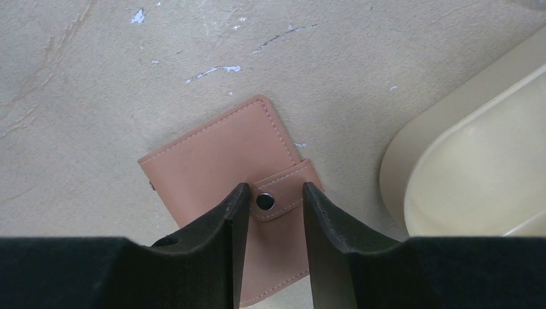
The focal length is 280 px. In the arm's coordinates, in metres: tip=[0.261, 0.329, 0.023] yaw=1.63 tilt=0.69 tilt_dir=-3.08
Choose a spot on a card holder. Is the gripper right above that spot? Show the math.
Card holder: pixel (237, 150)
Spot straight below the gripper: (275, 185)
Error right in the picture: about -0.020 m
Error up in the picture: about 0.019 m
Picture right, in the arm's axes = (cos(yaw), sin(yaw)) = (cos(1.63), sin(1.63)) = (-0.059, 0.998)
Picture up, in the arm's axes = (-sin(yaw), cos(yaw)) = (-0.998, -0.059)
Move = error right * picture right + error up * picture up = -0.020 * (-0.059, 0.998) + 0.019 * (-0.998, -0.059) = (-0.018, -0.021) m
Target = tip + move = (0.261, 0.329) + (-0.018, -0.021) = (0.243, 0.308) m
Distance to move = sqrt((-0.018)^2 + (-0.021)^2) = 0.028 m
Lined up (within 0.02 m)? 0.028 >= 0.02, so no
